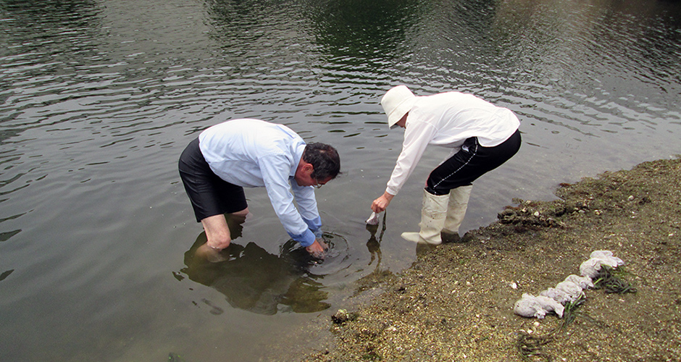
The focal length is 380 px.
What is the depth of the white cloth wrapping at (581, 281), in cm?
340.8
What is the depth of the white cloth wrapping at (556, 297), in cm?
323.0
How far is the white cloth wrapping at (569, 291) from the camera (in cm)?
324.0
